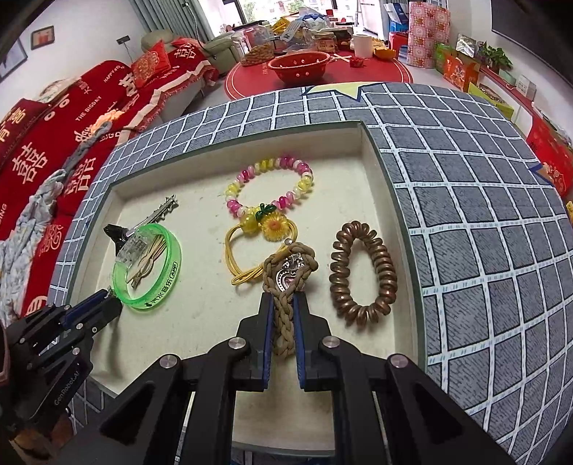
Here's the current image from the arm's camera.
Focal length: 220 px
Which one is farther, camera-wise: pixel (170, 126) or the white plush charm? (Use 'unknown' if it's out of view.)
unknown
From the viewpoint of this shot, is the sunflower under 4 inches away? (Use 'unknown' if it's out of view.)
No.
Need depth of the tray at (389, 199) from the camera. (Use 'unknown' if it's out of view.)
The tray at (389, 199) has a depth from the camera of 4.8 inches.
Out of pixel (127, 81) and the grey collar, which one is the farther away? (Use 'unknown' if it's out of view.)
unknown
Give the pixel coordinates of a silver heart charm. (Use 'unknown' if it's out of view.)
(289, 279)
